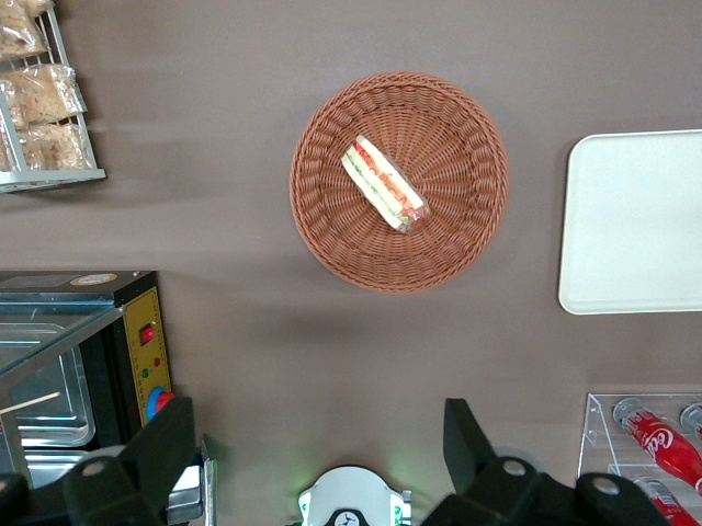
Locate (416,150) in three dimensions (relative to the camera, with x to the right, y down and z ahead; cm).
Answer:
(8.6, -16.4, 58.8)

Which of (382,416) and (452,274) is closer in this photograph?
(452,274)

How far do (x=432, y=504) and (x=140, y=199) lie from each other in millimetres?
722

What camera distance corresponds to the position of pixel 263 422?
2.436 ft

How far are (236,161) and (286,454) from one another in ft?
1.672

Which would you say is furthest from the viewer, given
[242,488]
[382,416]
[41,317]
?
[242,488]

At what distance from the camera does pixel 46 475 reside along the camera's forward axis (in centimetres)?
63.1

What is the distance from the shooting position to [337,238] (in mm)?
631

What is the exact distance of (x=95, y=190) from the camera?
2.135ft

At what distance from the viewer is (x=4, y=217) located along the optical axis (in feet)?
2.199

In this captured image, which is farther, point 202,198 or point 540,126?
point 202,198

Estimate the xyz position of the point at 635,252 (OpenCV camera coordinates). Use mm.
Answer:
(420, -24, 630)

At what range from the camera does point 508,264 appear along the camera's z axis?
64.7 cm

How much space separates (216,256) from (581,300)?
22.50 inches

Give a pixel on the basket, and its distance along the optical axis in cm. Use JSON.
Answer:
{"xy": [329, 236], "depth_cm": 62.5}

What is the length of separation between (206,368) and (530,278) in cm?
54.8

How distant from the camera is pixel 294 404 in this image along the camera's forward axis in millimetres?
730

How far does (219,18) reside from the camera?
1.900ft
